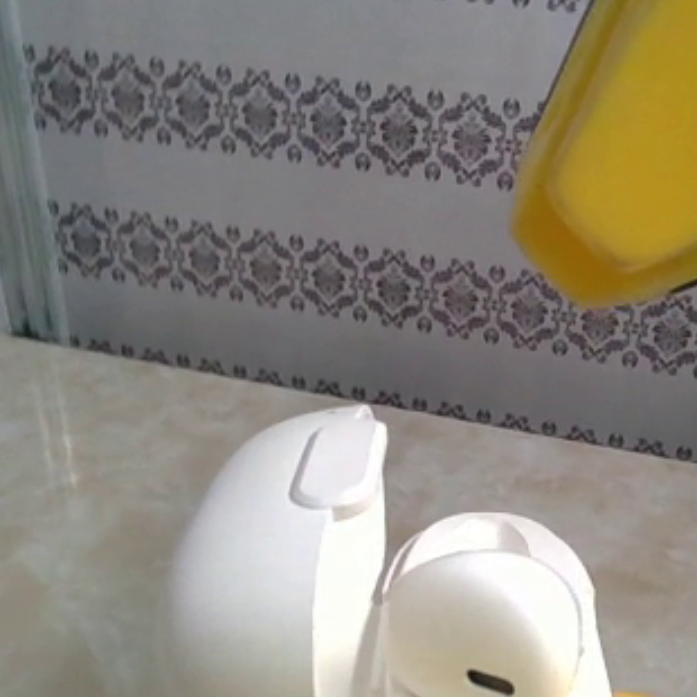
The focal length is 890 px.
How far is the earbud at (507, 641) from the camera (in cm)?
7.4
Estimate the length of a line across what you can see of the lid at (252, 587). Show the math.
True span ≈ 1.6 cm
Edge pixels: (173, 576), (369, 603)
Apparent span = √((369 − 173)² + (603 − 576)²) = 198 px
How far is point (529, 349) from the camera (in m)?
0.757
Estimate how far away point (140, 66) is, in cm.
72.3
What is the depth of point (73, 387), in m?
0.714
